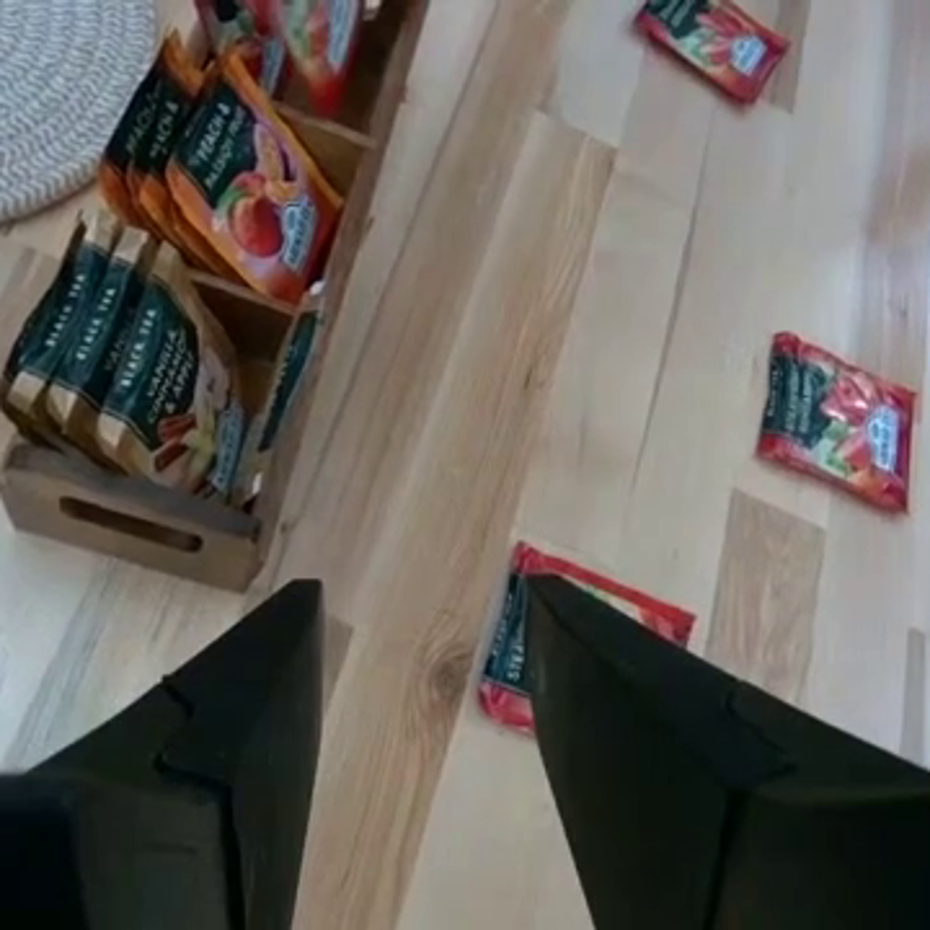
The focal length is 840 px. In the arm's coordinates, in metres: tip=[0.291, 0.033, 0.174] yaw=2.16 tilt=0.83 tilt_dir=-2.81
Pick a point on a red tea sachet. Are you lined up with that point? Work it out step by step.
Red tea sachet: at (840, 414)
Going straight down, the gripper lands at: (240, 765)
Offset right in the picture: about 0.256 m
Offset up in the picture: about 0.153 m
Picture right, in the arm's axes = (cos(yaw), sin(yaw)) = (cos(2.16), sin(2.16)) = (-0.556, 0.831)
Picture up, in the arm's axes = (-sin(yaw), cos(yaw)) = (-0.831, -0.556)
Move = offset right * picture right + offset up * picture up = 0.256 * (-0.556, 0.831) + 0.153 * (-0.831, -0.556) = (-0.269, 0.128) m
Goal = tip + move = (0.291, 0.033) + (-0.269, 0.128) = (0.022, 0.161) m
Length of the move = sqrt((-0.269)^2 + 0.128^2) = 0.298 m
Lined up (within 0.02 m)? 0.298 >= 0.02, so no
